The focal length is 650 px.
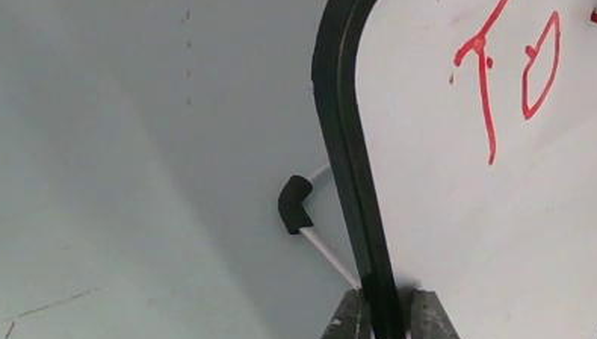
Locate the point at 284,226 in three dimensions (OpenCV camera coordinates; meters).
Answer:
(-0.005, 0.025, 0.285)

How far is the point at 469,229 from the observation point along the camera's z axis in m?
0.16

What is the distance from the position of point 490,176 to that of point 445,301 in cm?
3.3

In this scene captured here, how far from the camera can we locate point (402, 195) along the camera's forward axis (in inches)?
5.17

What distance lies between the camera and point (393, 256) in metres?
0.13

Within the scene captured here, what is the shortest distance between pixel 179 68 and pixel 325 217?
9.3 centimetres

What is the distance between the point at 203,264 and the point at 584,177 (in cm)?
15.1

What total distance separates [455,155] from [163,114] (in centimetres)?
17.8

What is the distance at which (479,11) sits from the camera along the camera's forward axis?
0.13 metres

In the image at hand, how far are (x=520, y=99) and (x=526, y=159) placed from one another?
2.0cm

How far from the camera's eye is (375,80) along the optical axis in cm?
11.7

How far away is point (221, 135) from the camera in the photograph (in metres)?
0.30

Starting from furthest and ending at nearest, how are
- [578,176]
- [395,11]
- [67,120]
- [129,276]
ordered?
[67,120] → [129,276] → [578,176] → [395,11]

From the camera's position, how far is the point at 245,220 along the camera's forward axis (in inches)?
11.06

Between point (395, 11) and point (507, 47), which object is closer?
point (395, 11)

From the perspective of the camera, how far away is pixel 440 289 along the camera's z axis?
0.15 meters

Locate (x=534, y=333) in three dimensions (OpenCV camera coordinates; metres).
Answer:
(0.081, 0.057, 0.212)

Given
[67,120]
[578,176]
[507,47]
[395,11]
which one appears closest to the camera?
[395,11]

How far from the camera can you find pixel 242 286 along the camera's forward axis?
10.53 inches

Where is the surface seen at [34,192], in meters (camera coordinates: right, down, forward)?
(-0.098, 0.010, 0.264)

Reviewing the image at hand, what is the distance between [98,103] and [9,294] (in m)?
0.09

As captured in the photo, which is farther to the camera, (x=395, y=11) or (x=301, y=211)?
(x=301, y=211)

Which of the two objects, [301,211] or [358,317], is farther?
[301,211]
